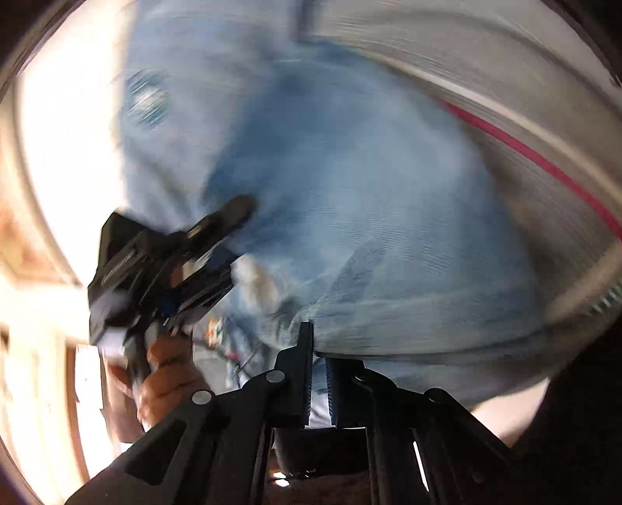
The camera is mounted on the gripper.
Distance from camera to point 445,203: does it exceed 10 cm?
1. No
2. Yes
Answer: 1
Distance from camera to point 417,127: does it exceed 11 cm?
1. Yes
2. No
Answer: 2
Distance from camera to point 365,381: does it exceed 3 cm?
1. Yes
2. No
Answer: 1
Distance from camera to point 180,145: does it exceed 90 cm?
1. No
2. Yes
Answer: 1
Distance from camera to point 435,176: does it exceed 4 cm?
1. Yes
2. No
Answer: 1
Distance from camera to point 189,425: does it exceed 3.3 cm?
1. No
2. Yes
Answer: 2
